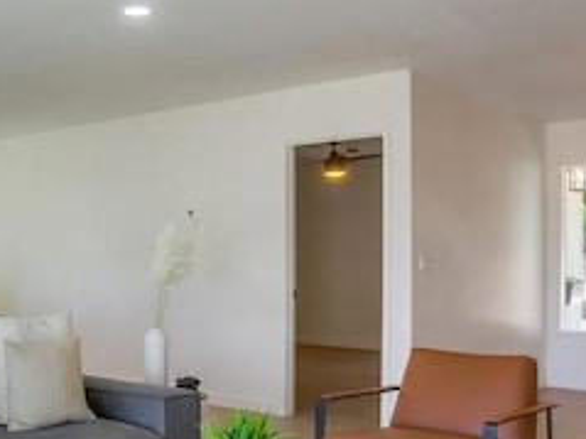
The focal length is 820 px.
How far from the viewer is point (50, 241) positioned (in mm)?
7970

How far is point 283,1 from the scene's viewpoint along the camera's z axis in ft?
14.1

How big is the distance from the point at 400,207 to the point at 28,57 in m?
2.73

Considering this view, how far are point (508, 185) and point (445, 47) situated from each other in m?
2.50

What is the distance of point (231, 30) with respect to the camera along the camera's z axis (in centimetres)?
481

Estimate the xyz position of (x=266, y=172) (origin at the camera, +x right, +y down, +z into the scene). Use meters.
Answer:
(-0.24, -0.36, 6.54)

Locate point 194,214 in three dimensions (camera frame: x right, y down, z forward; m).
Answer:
(-0.85, -0.04, 6.92)

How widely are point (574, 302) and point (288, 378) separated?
3.36 metres

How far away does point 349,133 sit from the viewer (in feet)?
20.3

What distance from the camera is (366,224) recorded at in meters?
11.3

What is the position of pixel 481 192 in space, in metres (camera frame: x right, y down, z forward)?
(1.47, -0.20, 7.06)

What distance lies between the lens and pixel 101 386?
397 centimetres

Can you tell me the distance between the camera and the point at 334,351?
10.9 meters

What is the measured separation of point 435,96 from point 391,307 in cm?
159

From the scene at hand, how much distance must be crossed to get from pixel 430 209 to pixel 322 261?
5.50 m

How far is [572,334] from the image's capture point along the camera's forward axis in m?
8.35

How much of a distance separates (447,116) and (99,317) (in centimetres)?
353

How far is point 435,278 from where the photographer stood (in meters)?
6.27
